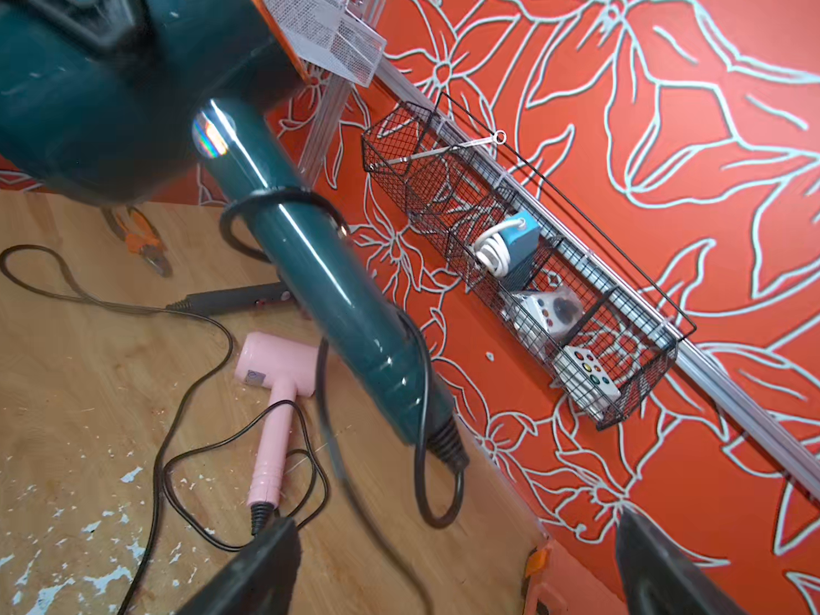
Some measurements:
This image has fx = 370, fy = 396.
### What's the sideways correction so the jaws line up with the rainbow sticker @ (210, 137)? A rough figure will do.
Left: 10 centimeters.

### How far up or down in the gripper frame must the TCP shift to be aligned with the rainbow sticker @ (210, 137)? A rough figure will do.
Up: 8 centimeters.

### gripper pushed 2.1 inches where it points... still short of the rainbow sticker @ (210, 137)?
Yes.

